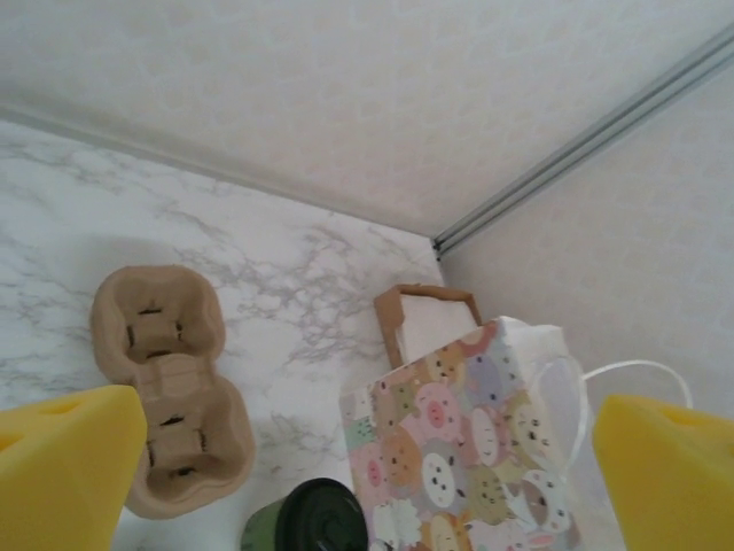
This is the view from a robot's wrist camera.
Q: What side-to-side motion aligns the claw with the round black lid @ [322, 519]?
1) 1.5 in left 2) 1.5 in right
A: 1)
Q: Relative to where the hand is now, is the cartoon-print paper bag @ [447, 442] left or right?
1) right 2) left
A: 1)
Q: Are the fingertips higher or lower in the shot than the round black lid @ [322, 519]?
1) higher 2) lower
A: 1)
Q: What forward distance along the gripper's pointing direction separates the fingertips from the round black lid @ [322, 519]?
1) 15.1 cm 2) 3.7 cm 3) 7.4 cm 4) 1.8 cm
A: 1)
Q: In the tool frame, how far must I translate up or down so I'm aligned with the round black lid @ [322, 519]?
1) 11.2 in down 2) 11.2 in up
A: 1)
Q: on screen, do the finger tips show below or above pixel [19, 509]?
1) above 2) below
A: 1)
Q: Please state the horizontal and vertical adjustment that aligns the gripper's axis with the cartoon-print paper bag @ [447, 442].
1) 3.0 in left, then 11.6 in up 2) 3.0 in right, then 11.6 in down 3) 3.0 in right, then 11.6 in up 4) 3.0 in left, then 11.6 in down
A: 2)
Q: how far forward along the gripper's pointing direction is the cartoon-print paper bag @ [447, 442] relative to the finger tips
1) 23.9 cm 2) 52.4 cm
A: 1)
